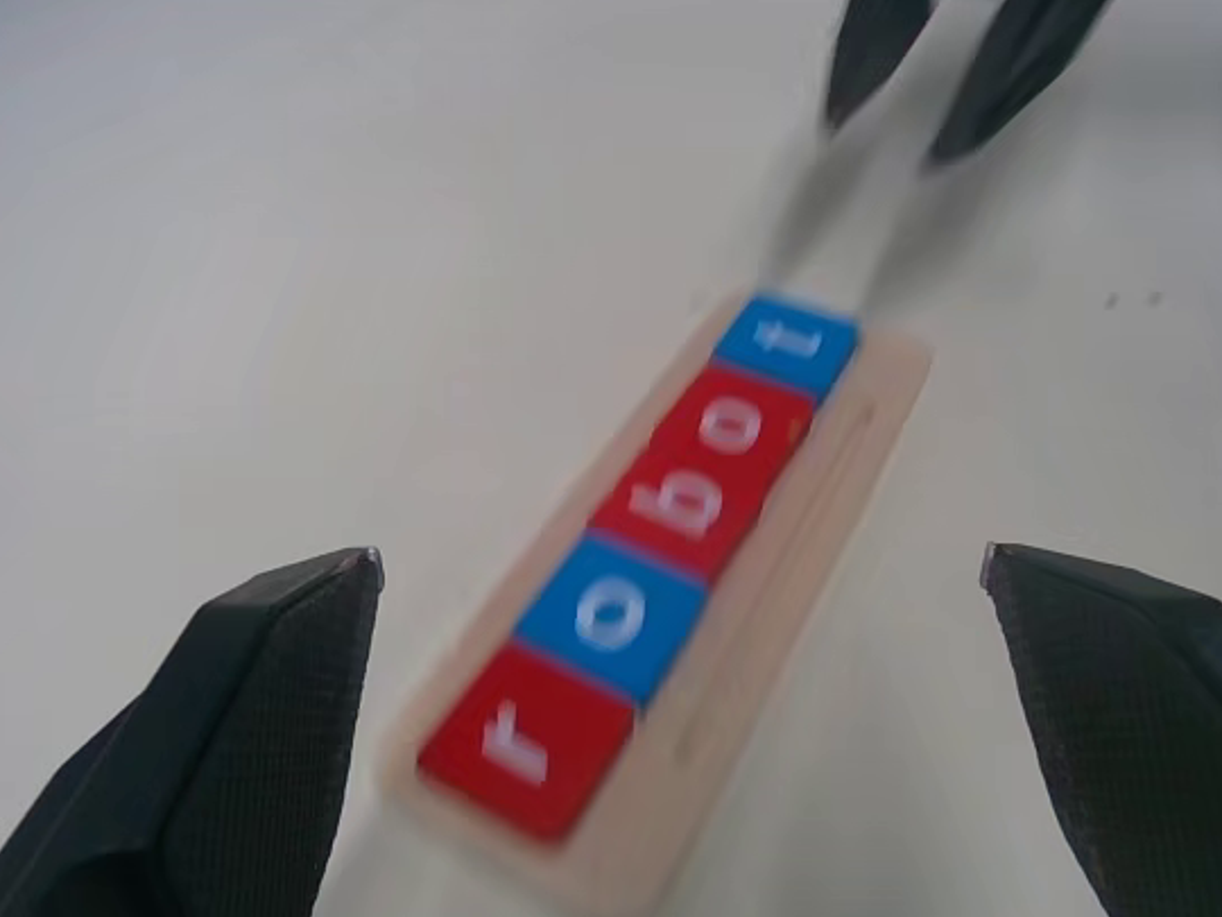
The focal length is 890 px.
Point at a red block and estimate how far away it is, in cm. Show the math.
Location: (530, 741)
Edges: (460, 700), (601, 782)
Size in the image = sqrt((601 - 460)**2 + (782 - 700)**2) = 163 px
Physical size ~ 3.1 cm
Distance from the camera = focal length * physical size / size in the image = 890 * 3.1 / 163 = 16.9 cm
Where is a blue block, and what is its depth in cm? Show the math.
Location: (616, 614)
Edges: (552, 580), (677, 649)
Size in the image = sqrt((677 - 552)**2 + (649 - 580)**2) = 143 px
Physical size ~ 3.0 cm
Distance from the camera = focal length * physical size / size in the image = 890 * 3.0 / 143 = 18.7 cm
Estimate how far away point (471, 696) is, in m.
0.172
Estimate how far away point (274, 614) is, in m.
0.077
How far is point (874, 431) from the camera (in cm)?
22.1
